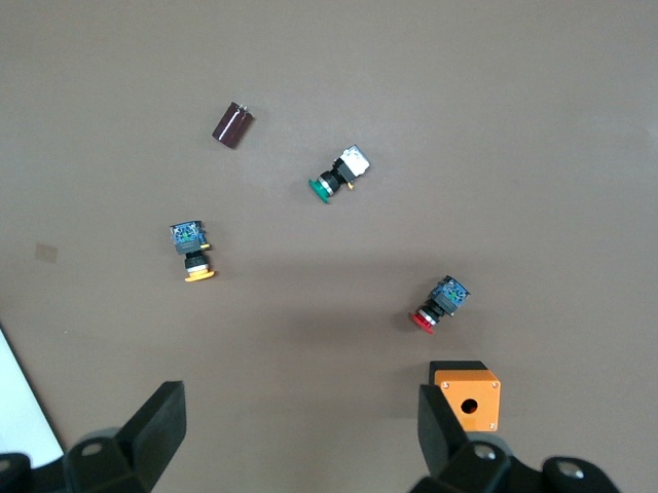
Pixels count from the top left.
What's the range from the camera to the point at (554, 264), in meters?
0.549 m.
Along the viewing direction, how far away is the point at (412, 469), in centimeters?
I'd say 59.5 cm.
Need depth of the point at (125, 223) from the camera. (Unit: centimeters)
Somewhere near 54.5 cm.
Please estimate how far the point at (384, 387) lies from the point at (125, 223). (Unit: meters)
I'd say 0.432 m.
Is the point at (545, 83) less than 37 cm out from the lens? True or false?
false
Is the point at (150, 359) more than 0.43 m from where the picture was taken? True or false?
true
